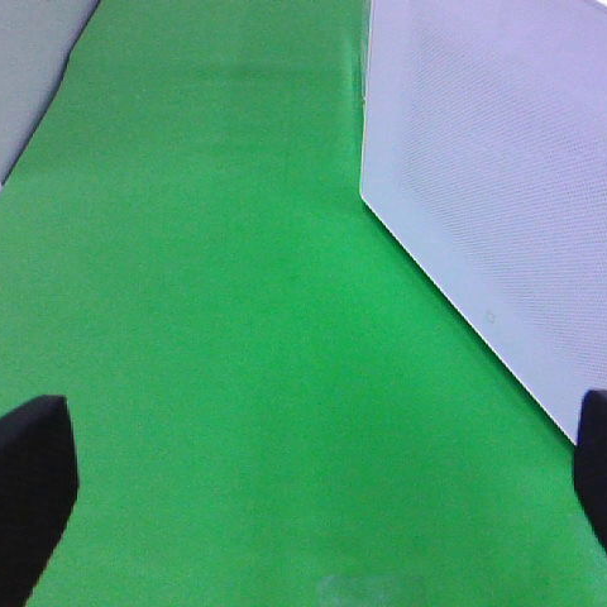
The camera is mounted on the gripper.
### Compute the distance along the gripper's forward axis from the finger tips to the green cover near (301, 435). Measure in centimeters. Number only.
22.6

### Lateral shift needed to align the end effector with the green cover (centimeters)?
left by 1.4

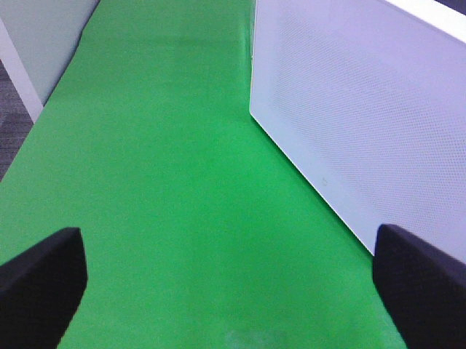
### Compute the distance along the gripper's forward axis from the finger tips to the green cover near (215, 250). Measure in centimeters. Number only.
22.6

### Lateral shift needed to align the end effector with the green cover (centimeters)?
left by 1.4

